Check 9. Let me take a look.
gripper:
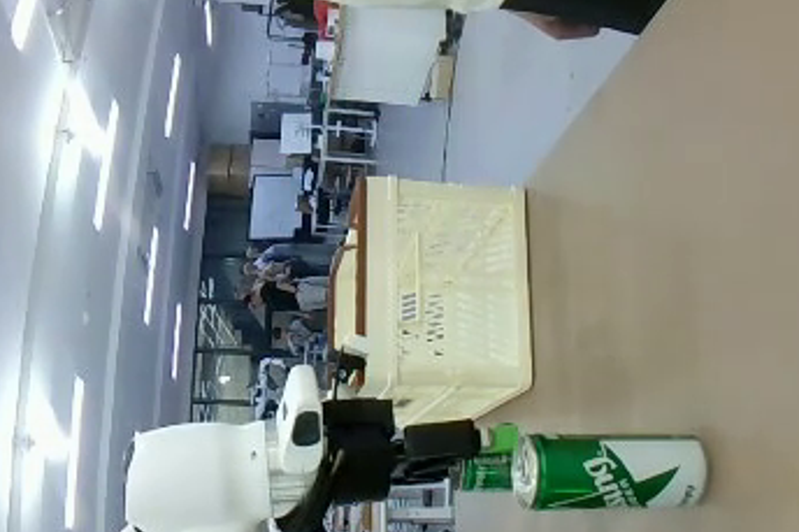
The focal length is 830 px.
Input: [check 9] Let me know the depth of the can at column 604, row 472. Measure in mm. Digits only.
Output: 556
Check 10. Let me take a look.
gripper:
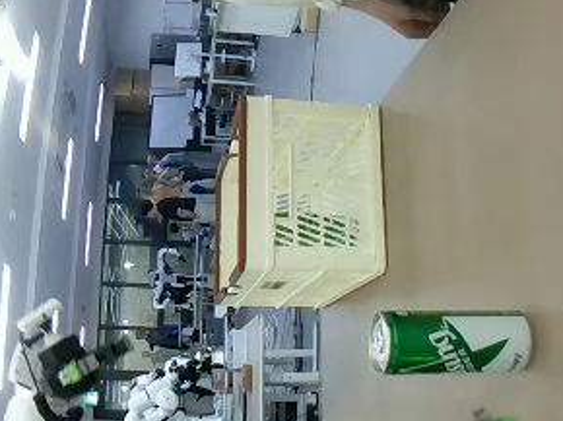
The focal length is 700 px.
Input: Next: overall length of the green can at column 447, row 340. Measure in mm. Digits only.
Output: 143
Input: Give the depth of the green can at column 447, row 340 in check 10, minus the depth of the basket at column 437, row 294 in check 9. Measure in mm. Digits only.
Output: -397
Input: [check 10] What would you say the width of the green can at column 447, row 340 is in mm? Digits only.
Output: 50
